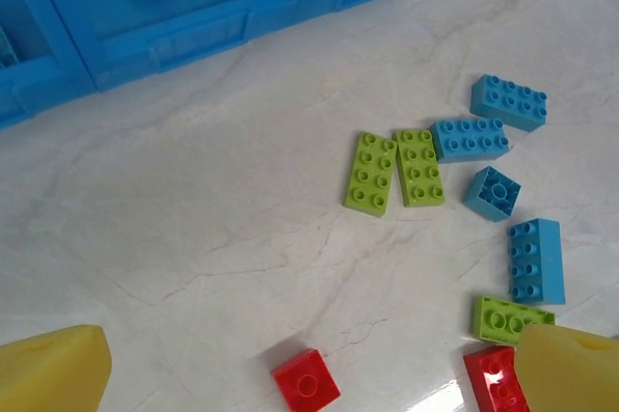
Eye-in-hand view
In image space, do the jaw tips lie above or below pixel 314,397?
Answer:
above
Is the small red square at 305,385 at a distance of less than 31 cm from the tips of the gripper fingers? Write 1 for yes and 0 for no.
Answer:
1
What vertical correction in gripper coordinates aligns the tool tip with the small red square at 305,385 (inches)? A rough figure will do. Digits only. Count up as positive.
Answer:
-6
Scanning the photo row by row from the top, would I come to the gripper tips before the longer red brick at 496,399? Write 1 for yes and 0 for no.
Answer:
1
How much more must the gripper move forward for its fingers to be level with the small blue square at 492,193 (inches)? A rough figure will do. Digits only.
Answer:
9
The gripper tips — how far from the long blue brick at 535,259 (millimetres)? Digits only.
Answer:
275
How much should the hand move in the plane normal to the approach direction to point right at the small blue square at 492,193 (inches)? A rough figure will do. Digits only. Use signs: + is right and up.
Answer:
6, -3
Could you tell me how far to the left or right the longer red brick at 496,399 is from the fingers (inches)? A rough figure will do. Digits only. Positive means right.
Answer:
5
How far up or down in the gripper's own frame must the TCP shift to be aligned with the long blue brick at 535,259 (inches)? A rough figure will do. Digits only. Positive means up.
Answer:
-4
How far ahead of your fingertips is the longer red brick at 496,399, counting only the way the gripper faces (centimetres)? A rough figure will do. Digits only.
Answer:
12
